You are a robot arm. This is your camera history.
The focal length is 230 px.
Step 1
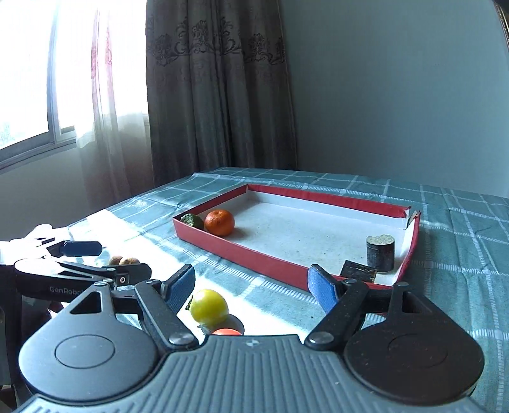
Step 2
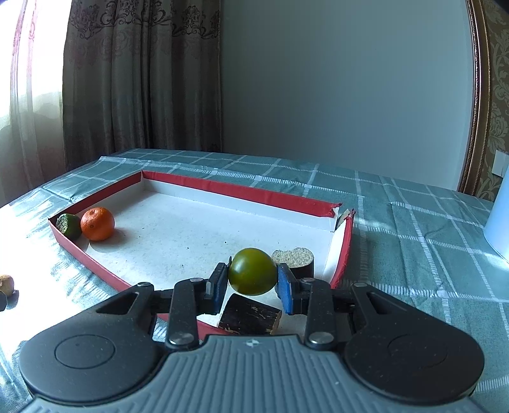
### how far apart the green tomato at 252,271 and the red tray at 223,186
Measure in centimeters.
Roughly 20 cm

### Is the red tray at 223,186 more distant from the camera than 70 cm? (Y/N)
N

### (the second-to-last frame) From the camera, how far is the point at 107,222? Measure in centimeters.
Roughly 45 cm

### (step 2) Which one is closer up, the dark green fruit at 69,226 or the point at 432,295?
The point at 432,295

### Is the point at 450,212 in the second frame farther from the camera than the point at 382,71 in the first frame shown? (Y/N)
N

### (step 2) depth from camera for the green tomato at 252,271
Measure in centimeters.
Roughly 13 cm

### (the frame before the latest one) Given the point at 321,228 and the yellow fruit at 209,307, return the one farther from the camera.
The point at 321,228

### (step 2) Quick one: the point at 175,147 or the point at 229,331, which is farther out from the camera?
The point at 175,147

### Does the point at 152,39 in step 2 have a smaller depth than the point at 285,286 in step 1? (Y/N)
N

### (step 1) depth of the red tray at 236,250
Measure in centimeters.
Roughly 27 cm

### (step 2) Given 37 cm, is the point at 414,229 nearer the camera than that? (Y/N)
Y

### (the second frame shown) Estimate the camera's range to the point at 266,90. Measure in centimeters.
Roughly 106 cm

